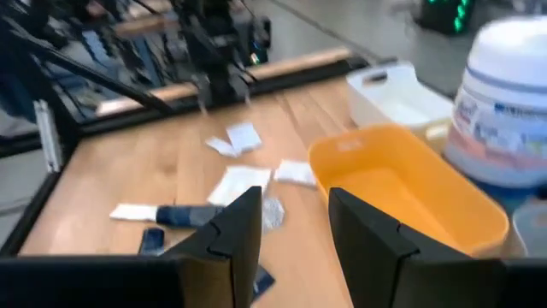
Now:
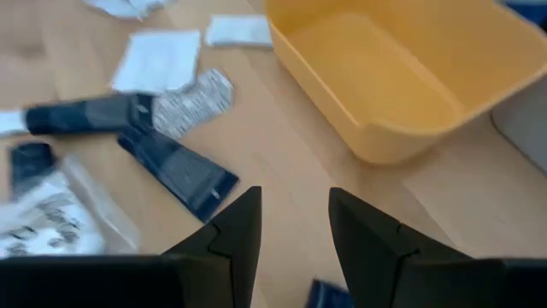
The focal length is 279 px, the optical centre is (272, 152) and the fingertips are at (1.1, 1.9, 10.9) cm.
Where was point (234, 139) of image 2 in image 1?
[278, 251]
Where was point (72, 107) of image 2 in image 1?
[183, 209]
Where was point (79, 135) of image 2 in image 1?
[182, 229]
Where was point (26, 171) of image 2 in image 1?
[148, 246]
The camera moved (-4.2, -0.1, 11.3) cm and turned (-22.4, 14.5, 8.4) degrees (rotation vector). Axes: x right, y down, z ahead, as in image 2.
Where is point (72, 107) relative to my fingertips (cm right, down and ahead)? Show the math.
Match in image 1: (183, 209)
Lens distortion: small, but the shift is too small to rely on once the turn is undone
Estimated depth: about 24.7 cm
Right of the camera: about -17.9 cm
Down from the camera: about -4.0 cm
From the fingertips = (right, down, depth) - fingertips = (-17.9, -4.0, 24.7) - (1.1, 1.9, 10.9) = (-19.0, -5.9, 13.8) cm
Between the fingers? no
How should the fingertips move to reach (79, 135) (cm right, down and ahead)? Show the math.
Match in image 1: (182, 229)
Lens distortion: small
With the camera's turn undone = (182, 229) rotated by (22.4, -14.5, -8.4) degrees = (106, 139)
Disparity in x = 106 - 79 = 27 px
Pixels from centre = 106 - 272 = -166 px
Depth = (focal length * move right - pixels from centre * move ahead) / disparity = (279 * (-4.2) - (-166) * 11.3) / 27 = (-1171.8 - (-1875.8)) / 27 = 704 / 27 = 26.1 cm
Right of the camera: about -18.3 cm
Down from the camera: about -1.6 cm
From the fingertips = (right, down, depth) - fingertips = (-18.3, -1.6, 26.1) - (1.1, 1.9, 10.9) = (-19.4, -3.5, 15.2) cm
Between the fingers? no
